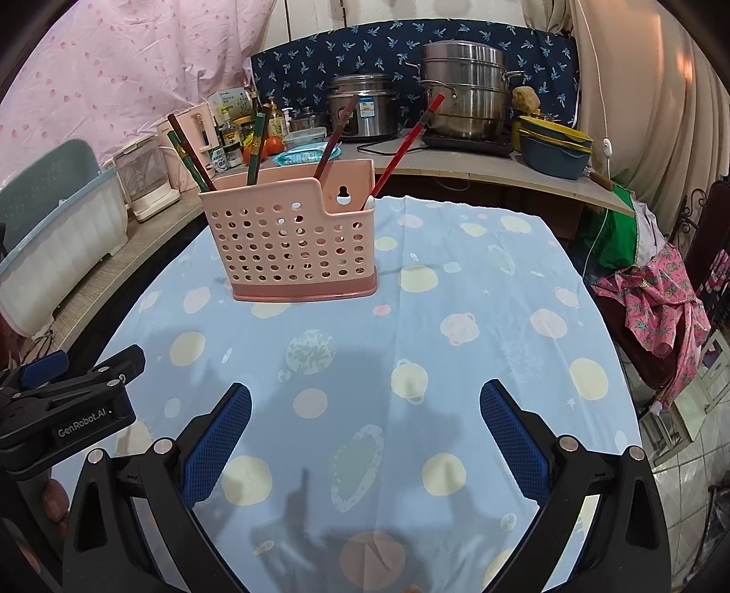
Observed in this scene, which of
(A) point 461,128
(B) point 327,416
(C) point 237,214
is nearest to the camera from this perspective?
(B) point 327,416

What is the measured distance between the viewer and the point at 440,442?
199mm

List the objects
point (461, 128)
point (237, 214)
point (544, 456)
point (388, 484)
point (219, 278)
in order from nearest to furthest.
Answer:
point (544, 456), point (388, 484), point (237, 214), point (219, 278), point (461, 128)

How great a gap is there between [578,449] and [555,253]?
41.9cm

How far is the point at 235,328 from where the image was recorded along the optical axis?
302 millimetres

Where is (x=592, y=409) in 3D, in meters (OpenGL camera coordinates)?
(0.215, -0.099, -0.192)

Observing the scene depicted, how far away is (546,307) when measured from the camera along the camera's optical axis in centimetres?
29.2

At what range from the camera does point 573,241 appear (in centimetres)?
73.4

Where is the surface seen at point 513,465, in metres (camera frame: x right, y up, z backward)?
(0.049, -0.054, -0.075)

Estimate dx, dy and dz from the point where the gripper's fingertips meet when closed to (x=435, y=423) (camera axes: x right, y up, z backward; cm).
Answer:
(5.5, -5.9, -8.1)

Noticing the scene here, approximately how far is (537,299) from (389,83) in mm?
907

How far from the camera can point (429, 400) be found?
0.227m

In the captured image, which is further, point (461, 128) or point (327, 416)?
point (461, 128)

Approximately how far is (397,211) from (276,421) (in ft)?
1.308

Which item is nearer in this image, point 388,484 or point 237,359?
point 388,484

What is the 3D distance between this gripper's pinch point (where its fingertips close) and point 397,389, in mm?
117

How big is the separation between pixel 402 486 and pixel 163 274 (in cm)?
47.6

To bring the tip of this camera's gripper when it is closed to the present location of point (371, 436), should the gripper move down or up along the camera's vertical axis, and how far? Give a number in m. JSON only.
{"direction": "down", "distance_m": 0.067}

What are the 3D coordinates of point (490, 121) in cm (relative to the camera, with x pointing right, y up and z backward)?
(37.2, 55.9, -66.0)

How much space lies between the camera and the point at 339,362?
262mm

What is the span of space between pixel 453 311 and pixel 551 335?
117 millimetres

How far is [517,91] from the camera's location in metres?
0.623

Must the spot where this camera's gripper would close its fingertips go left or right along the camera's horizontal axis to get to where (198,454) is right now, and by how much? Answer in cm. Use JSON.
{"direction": "left", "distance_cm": 5.1}

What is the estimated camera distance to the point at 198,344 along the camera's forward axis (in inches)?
11.31

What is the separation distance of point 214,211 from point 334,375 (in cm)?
20.8

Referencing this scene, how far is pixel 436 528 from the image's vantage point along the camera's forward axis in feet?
0.491

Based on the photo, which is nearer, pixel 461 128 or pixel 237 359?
pixel 237 359
